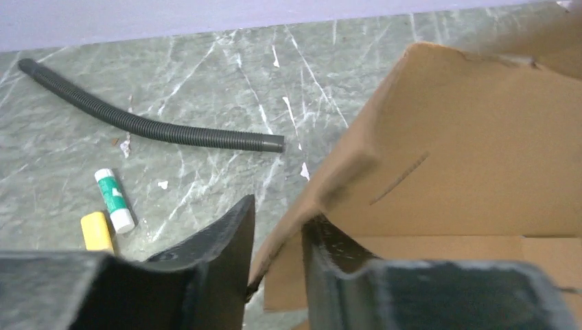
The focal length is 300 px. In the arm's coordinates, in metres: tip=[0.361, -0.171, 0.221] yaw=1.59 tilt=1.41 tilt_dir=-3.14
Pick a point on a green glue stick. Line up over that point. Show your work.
Green glue stick: at (120, 214)
Where the gripper would land: (267, 275)
Offset right in the image: about -0.168 m
Offset up in the image: about 0.058 m
Image right, in the arm's axes = (cos(yaw), sin(yaw)) = (cos(1.59), sin(1.59)) = (-0.019, 1.000)
Image up, in the arm's axes = (-sin(yaw), cos(yaw)) = (-1.000, -0.019)
Move = offset right * image right + offset up * image up = -0.168 * (-0.019, 1.000) + 0.058 * (-1.000, -0.019) = (-0.055, -0.169) m
Goal = tip + move = (0.361, -0.171) + (-0.055, -0.169) = (0.306, -0.340) m
Distance to move = sqrt((-0.055)^2 + (-0.169)^2) = 0.178 m
Lined up to begin with (within 0.02 m)? 0.178 >= 0.02, so no
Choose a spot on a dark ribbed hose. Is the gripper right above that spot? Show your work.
Dark ribbed hose: at (158, 130)
Where the gripper would land: (267, 275)
Offset right in the image: about -0.148 m
Offset up in the image: about 0.169 m
Image right, in the arm's axes = (cos(yaw), sin(yaw)) = (cos(1.59), sin(1.59)) = (-0.019, 1.000)
Image up, in the arm's axes = (-sin(yaw), cos(yaw)) = (-1.000, -0.019)
Move = offset right * image right + offset up * image up = -0.148 * (-0.019, 1.000) + 0.169 * (-1.000, -0.019) = (-0.166, -0.151) m
Goal = tip + move = (0.361, -0.171) + (-0.166, -0.151) = (0.195, -0.322) m
Distance to move = sqrt((-0.166)^2 + (-0.151)^2) = 0.224 m
Lined up (within 0.02 m)? 0.224 >= 0.02, so no
